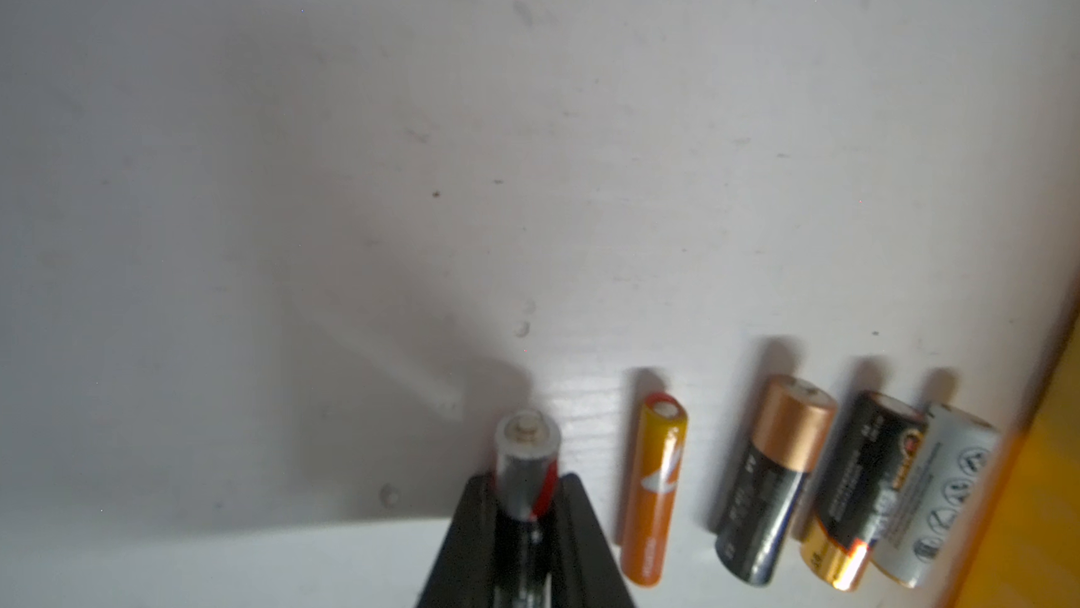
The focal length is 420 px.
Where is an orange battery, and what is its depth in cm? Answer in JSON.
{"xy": [663, 415], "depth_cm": 9.4}
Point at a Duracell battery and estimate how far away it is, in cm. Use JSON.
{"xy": [796, 412], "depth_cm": 9.7}
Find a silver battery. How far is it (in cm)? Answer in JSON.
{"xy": [959, 438], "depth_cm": 11.3}
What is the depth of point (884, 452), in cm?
10.6
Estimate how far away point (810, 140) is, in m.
0.089
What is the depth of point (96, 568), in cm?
8.2
